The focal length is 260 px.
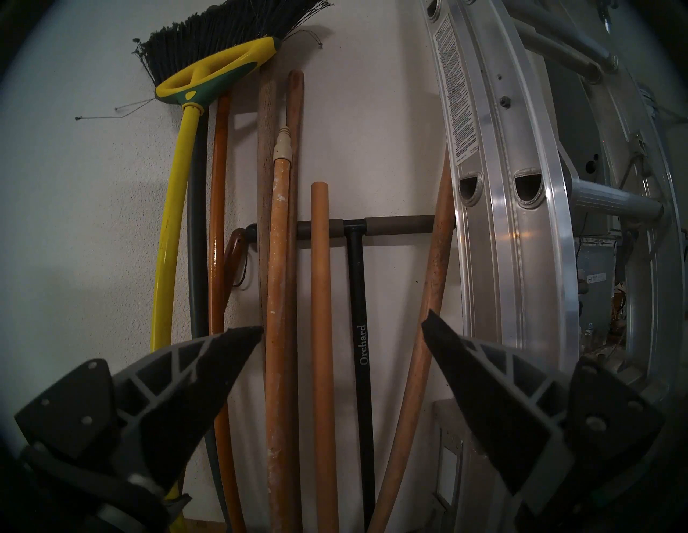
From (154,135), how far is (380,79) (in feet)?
1.528

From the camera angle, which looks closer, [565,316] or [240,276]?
[565,316]

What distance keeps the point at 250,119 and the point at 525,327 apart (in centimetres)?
54.4

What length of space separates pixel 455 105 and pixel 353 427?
0.606 m

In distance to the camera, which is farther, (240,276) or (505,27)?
(240,276)

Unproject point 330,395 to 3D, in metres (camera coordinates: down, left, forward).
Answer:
(0.195, 0.014, 0.368)

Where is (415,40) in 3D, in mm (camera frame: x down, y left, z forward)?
(-497, -168, 517)

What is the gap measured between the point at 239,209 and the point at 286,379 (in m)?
0.313

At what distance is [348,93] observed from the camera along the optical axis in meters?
0.502

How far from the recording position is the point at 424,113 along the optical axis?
0.529m

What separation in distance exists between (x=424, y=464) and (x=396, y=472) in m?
0.211

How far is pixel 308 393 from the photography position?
1.628ft

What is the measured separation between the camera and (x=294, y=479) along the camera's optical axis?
1.127 feet

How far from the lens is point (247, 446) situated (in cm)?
50.4

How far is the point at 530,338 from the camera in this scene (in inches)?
9.29

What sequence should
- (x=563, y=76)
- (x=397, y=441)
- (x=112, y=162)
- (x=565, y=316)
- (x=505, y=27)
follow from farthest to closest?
(x=563, y=76) → (x=112, y=162) → (x=397, y=441) → (x=505, y=27) → (x=565, y=316)

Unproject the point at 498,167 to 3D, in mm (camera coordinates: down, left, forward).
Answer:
(-104, -174, 270)

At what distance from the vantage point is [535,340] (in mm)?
230

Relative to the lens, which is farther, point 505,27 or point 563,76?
point 563,76

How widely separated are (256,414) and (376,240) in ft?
1.421

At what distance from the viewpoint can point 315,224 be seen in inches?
17.30

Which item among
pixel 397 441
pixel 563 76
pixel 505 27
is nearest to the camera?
pixel 505 27

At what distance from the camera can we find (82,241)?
16.98 inches
